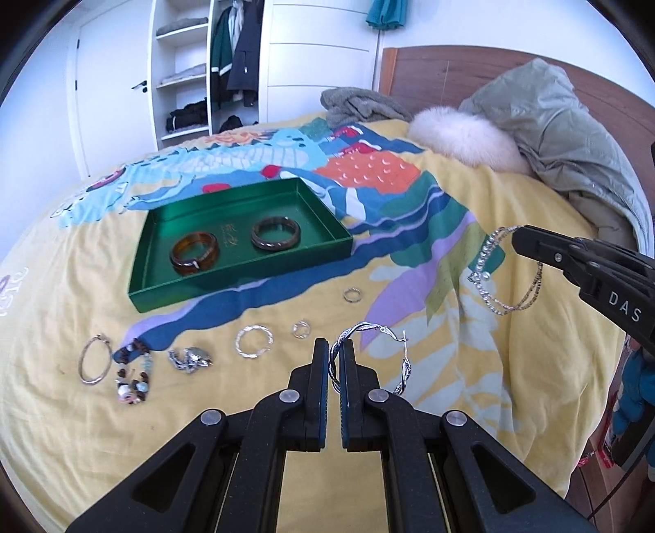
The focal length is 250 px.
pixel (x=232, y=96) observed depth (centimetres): 124
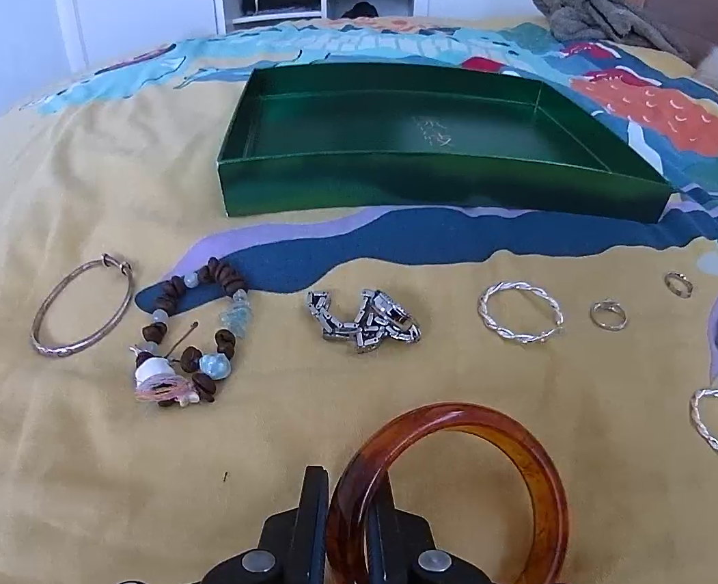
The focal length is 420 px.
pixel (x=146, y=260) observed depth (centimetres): 21
